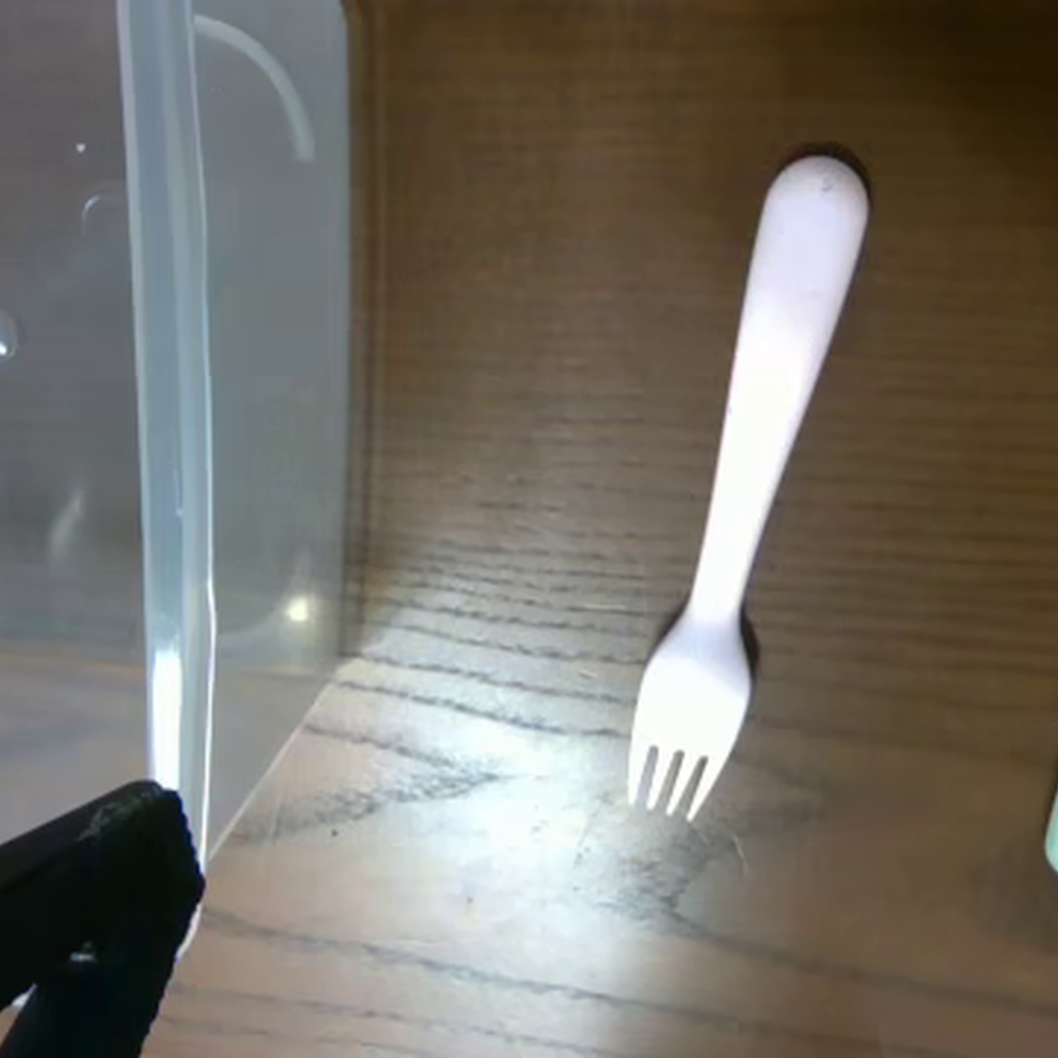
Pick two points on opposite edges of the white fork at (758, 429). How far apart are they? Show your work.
Physical size: about 15.8 cm
Endpoints: (666, 809), (826, 155)
Apparent size = sqrt((826 - 666)^2 + (809 - 155)^2) = 673 px
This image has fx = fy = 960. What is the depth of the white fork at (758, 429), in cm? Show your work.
Distance from the camera = focal length * physical size / apparent size = 960 * 15.8 / 673 = 22.5 cm
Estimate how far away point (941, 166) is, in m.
0.201
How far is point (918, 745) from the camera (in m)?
0.233
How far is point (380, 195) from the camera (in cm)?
21.0
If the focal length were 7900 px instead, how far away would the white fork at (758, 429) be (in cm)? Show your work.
Distance from the camera = focal length * physical size / apparent size = 7900 * 15.8 / 673 = 185.5 cm
